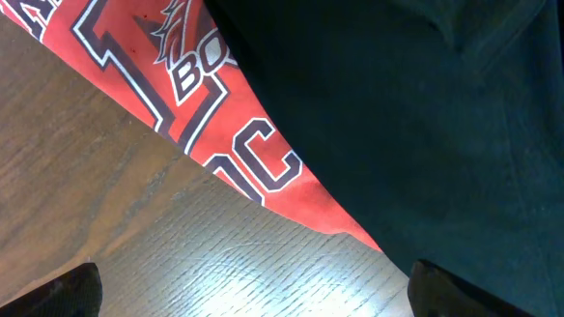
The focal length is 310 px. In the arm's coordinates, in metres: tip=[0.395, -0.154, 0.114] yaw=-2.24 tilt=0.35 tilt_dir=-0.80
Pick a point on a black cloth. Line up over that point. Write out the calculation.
Black cloth: at (408, 87)
Spot straight below the gripper: (245, 208)
Offset right in the image ~ 0.103 m
Offset up in the image ~ 0.080 m
Image right, in the arm's axes = (cos(yaw), sin(yaw)) = (cos(-2.24), sin(-2.24)) = (-0.620, -0.784)
Image up, in the arm's axes = (-sin(yaw), cos(yaw)) = (0.784, -0.620)
Move = offset right * image right + offset up * image up = 0.103 * (-0.620, -0.784) + 0.080 * (0.784, -0.620) = (-0.001, -0.130) m
New position = tip + move = (0.395, -0.154) + (-0.001, -0.130) = (0.394, -0.284) m
Length of the move = sqrt((-0.001)**2 + (-0.130)**2) = 0.130 m
Lined up before the move (within 0.02 m)? 0.130 >= 0.02, so no
